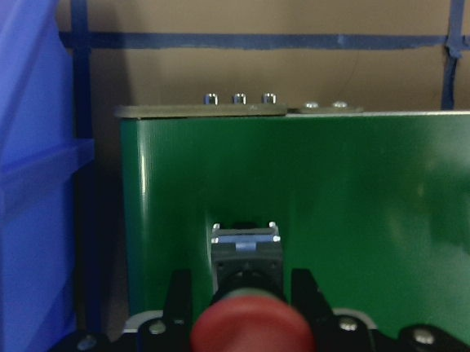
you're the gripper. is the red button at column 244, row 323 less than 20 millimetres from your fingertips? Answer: nope
